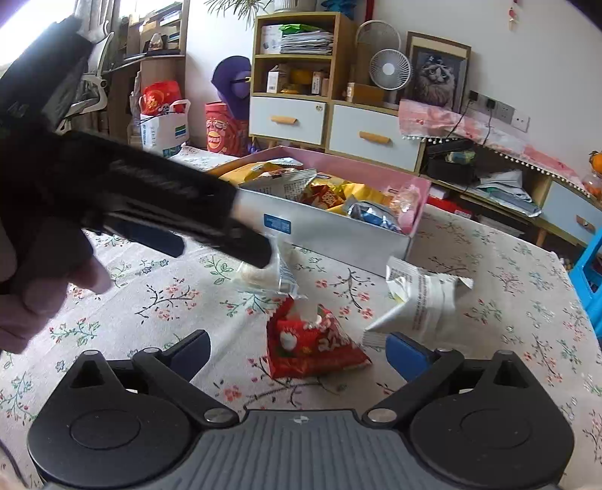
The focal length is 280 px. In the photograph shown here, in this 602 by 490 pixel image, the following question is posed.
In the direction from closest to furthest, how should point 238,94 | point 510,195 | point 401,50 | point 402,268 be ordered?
point 402,268, point 510,195, point 401,50, point 238,94

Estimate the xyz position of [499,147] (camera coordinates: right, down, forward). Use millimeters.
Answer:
(722, -436, 768)

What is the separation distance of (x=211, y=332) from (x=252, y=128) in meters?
1.212

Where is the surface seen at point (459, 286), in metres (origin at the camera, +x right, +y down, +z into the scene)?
(0.120, 0.015, 0.190)

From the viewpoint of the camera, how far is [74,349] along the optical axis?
149mm

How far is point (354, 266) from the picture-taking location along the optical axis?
0.836 feet

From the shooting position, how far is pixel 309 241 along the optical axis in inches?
10.34

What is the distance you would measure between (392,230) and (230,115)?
1338mm

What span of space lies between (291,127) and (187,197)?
1.138 m

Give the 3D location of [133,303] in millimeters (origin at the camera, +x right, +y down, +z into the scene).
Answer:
(-138, 30, 198)

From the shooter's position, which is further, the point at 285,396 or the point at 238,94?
the point at 238,94

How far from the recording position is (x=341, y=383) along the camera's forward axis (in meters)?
0.160

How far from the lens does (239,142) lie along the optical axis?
1362 millimetres

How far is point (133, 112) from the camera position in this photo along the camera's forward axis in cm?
141.0

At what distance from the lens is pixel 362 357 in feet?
0.533

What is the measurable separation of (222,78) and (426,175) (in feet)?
3.386

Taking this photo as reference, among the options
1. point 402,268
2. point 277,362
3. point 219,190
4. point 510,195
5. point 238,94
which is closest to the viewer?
point 219,190

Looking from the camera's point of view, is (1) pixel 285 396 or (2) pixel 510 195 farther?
(2) pixel 510 195

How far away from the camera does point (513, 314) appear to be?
0.722 ft

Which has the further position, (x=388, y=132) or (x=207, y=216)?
(x=388, y=132)

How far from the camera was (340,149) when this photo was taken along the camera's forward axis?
106.5 cm

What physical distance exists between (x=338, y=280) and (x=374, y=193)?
0.366 ft

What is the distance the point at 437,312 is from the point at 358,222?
4.01 inches
